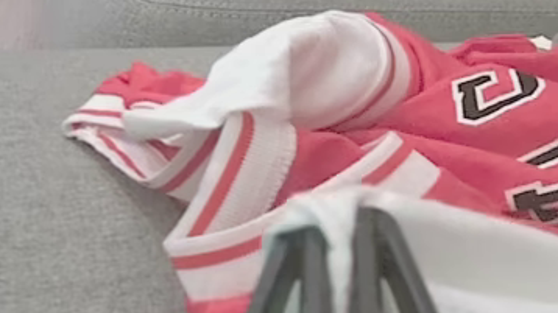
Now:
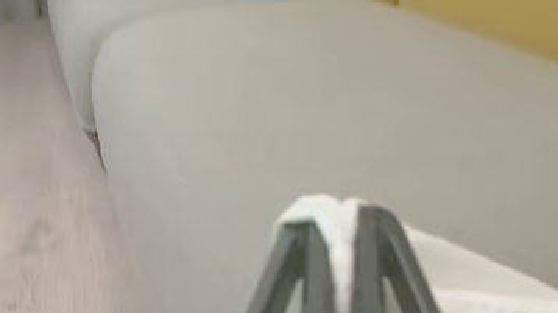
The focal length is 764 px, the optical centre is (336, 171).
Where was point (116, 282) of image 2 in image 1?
[37, 15]
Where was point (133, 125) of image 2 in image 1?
out of view
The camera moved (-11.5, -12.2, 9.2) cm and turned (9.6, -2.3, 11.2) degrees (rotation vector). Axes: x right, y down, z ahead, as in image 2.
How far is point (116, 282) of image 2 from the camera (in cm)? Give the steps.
Match in image 1: (37, 15)
Lens distortion: small
Without the rotation = (37, 15) rotated by (-9.6, 2.3, -11.2) degrees = (64, 202)
Disparity in y = 202 − 282 = -80 px
Pixels from centre = 202 − 171 = 31 px
Depth = (focal length × move down − pixels from centre × move ahead) ÷ disparity = (764 × (-12.2) − 31 × 9.2) ÷ (-80) = (-9320.8 − 285.2) ÷ (-80) = -9606 ÷ (-80) = 120.1 cm
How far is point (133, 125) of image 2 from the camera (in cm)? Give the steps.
Match in image 1: out of view, so can't triangulate
Depth by eye ≈ 91.5 cm
